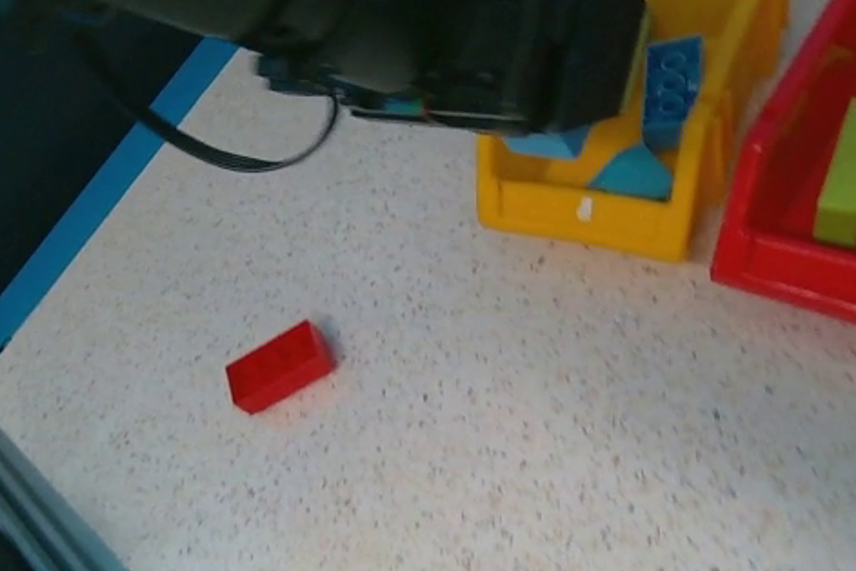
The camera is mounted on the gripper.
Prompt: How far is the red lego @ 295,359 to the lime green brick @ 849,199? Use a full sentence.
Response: The 3D distance between the red lego @ 295,359 and the lime green brick @ 849,199 comes to 300 mm.

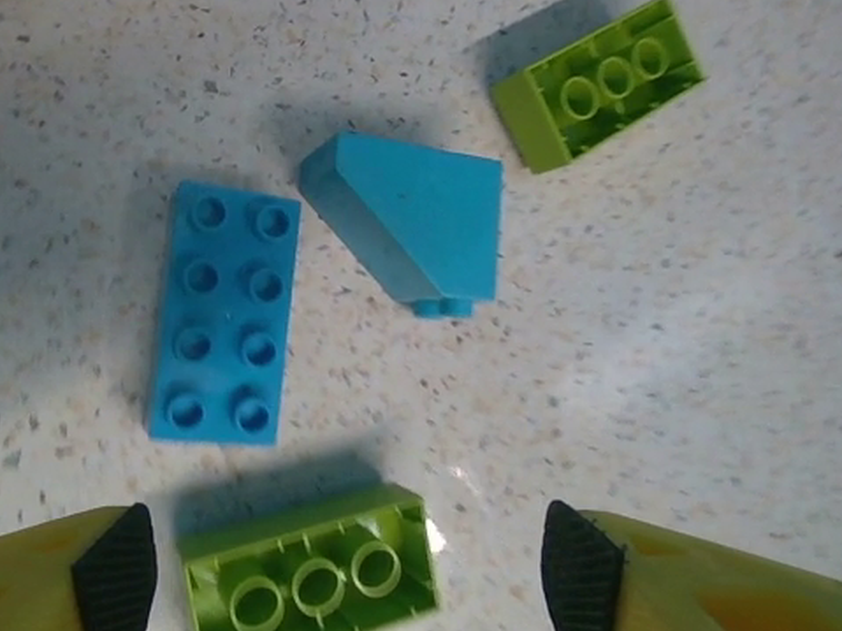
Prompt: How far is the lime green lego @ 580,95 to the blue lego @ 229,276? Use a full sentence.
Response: The 3D distance between the lime green lego @ 580,95 and the blue lego @ 229,276 comes to 125 mm.

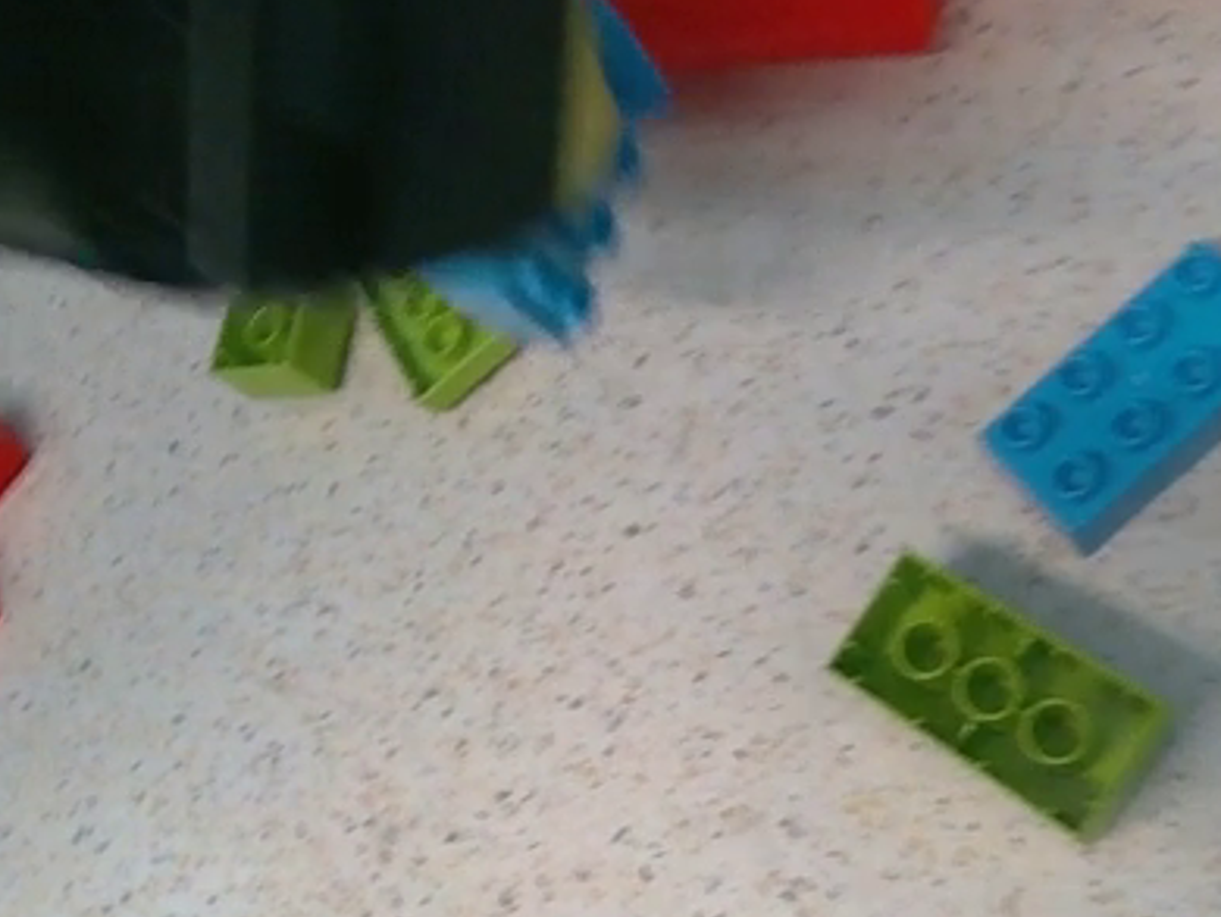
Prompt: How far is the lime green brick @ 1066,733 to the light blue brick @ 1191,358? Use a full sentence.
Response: The 3D distance between the lime green brick @ 1066,733 and the light blue brick @ 1191,358 comes to 81 mm.

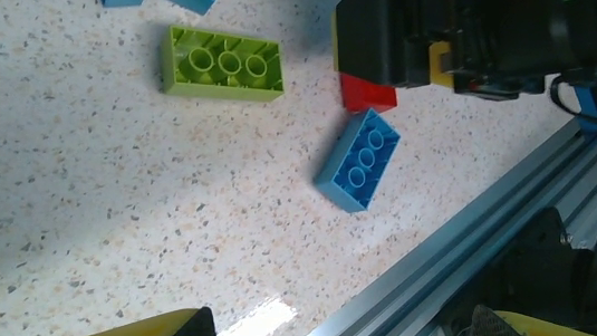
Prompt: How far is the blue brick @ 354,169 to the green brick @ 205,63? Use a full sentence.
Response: The 3D distance between the blue brick @ 354,169 and the green brick @ 205,63 comes to 108 mm.

